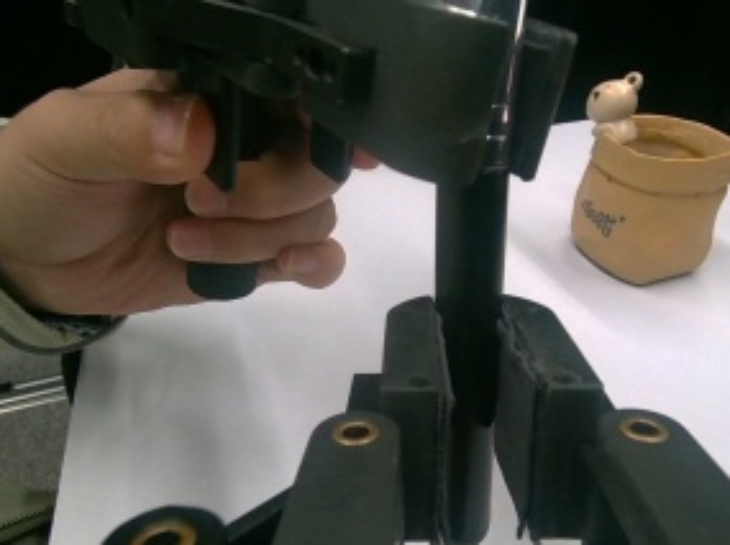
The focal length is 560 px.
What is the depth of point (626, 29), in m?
1.083
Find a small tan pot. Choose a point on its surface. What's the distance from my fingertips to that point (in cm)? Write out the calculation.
Where the fingertips would meet: pixel (460, 339), depth ≈ 11.2 cm
Small tan pot: pixel (657, 180), depth ≈ 28.8 cm
Forward = object depth − fingertip depth = 28.8 − 11.2 = 17.6 cm
Right of the fingertips ≈ 11.6 cm
Down from the fingertips ≈ -7.2 cm
Total distance = √(forward² + right² + down²) = √(17.6² + 11.6² + (-7.2)²) = 22.3 cm
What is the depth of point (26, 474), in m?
0.905
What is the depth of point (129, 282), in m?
0.200
